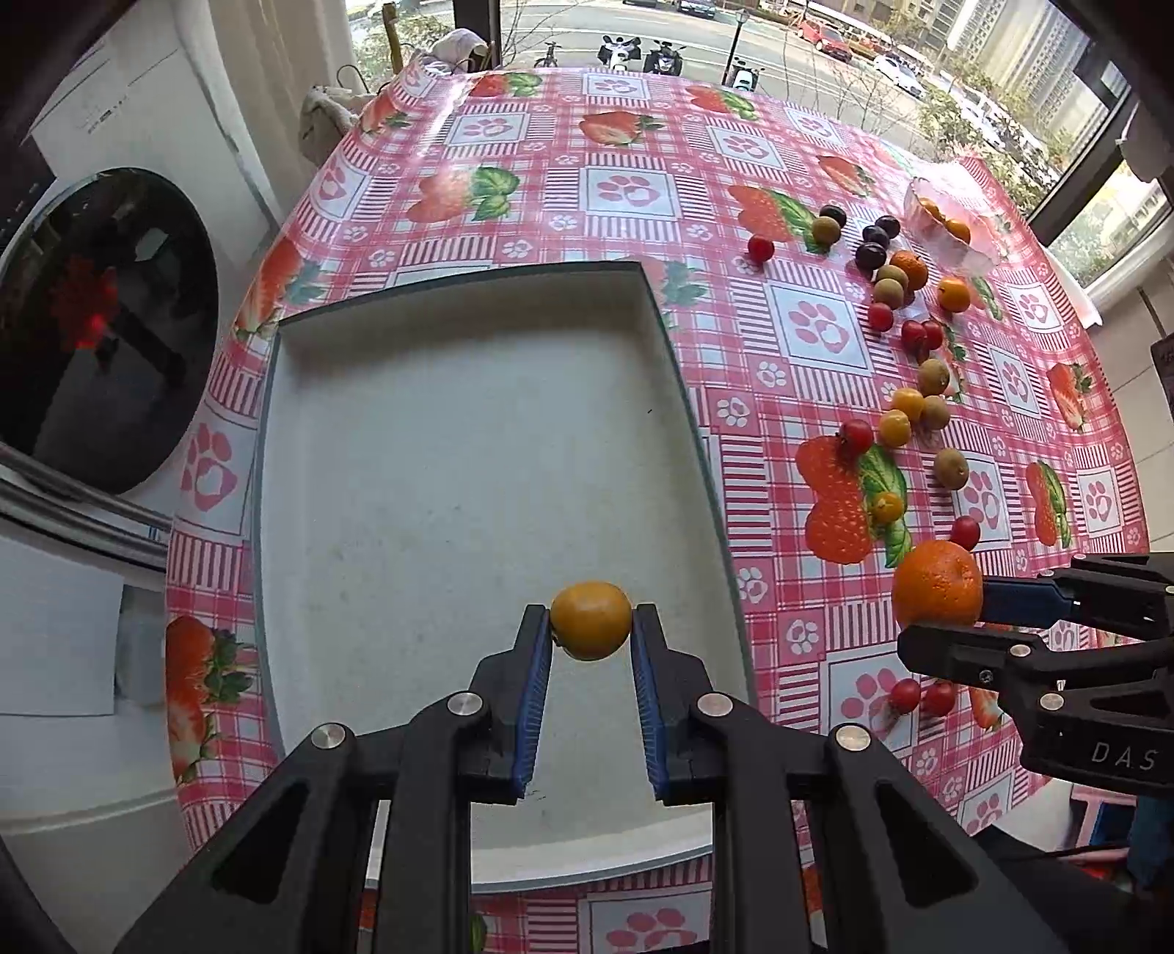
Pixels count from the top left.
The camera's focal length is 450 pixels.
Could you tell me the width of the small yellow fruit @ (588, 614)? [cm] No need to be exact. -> I'd say 2 cm.
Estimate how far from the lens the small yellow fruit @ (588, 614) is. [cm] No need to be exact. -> Looks like 11 cm.
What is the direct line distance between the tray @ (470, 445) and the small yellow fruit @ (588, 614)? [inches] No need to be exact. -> 5 in or so.
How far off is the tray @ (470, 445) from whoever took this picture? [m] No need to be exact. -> The camera is 0.22 m from the tray @ (470, 445).
